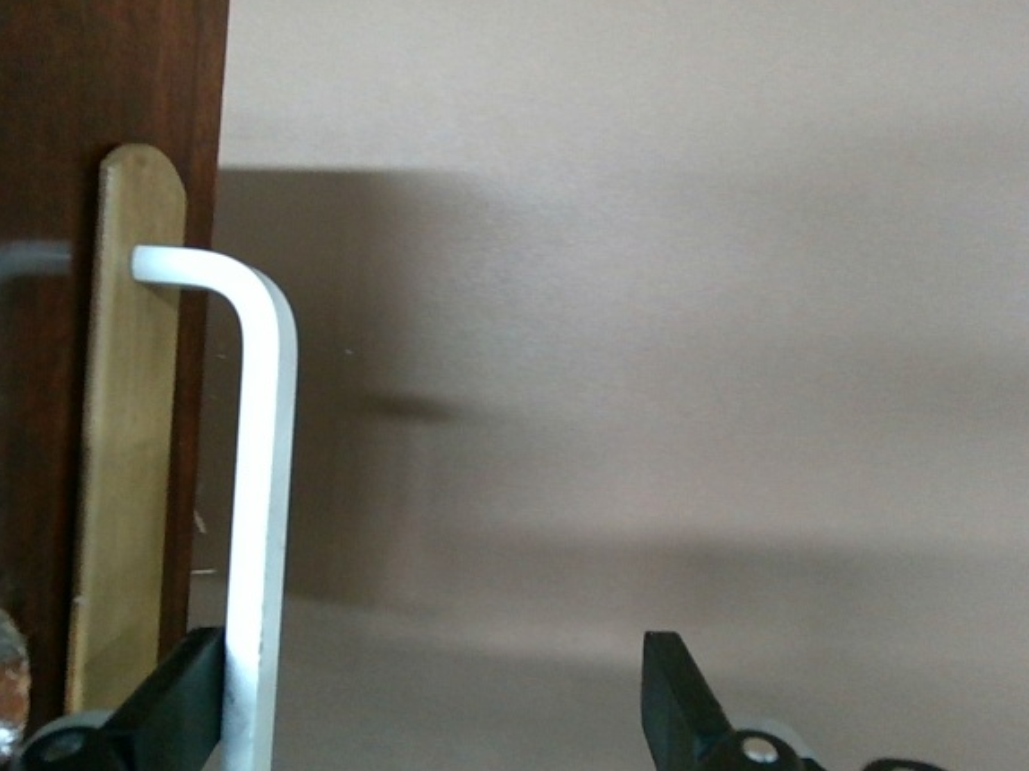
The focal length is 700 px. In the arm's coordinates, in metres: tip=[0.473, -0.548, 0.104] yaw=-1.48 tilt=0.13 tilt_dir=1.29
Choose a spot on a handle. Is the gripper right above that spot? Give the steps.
Handle: at (260, 522)
Spot straight below the gripper: (494, 529)
Error right in the picture ≈ -0.029 m
Error up in the picture ≈ 0.037 m
Picture right, in the arm's axes = (cos(yaw), sin(yaw)) = (cos(-1.48), sin(-1.48)) = (0.091, -0.996)
Picture up, in the arm's axes = (-sin(yaw), cos(yaw)) = (0.996, 0.091)
Move = error right * picture right + error up * picture up = -0.029 * (0.091, -0.996) + 0.037 * (0.996, 0.091) = (0.034, 0.032) m
Target = tip + move = (0.473, -0.548) + (0.034, 0.032) = (0.507, -0.516) m
Distance to move = sqrt(0.034^2 + 0.032^2) = 0.047 m
Lined up (within 0.02 m)? 0.047 >= 0.02, so no
